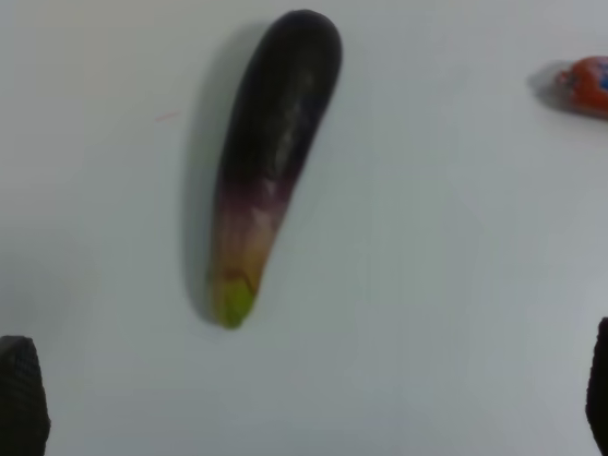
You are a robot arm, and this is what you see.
> What is the depth value of the surface at (581, 284)? Give it in cm.
33.9
> Can you tell how far the surface at (247, 13) is from the camera? Give it in cm.
33.6
> Find the distance between the surface at (428, 117) and the camera. Give it in cm.
34.0
